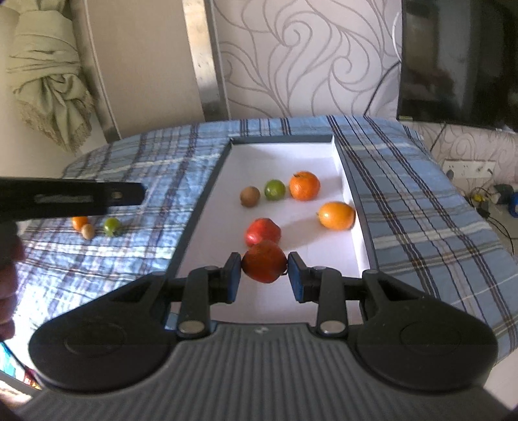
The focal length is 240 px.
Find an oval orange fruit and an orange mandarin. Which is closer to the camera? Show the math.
Oval orange fruit: at (337, 214), depth ≈ 23.8 cm
Orange mandarin: at (303, 185), depth ≈ 28.2 cm
Depths: 23.8 < 28.2
Closer: oval orange fruit
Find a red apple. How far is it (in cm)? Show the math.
Position in the image: (263, 231)
Edge pixels: (244, 233), (280, 230)
Apparent size = √((280 - 244)² + (233 - 230)²) = 36 px
Actual size ≈ 3.4 cm
Depth = focal length × actual size / apparent size = 240 × 3.4 / 36 = 22.7 cm
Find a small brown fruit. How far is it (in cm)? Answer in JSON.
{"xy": [250, 196], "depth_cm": 28.9}
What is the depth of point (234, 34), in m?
0.49
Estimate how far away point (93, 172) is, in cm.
45.2
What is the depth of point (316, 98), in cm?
59.3
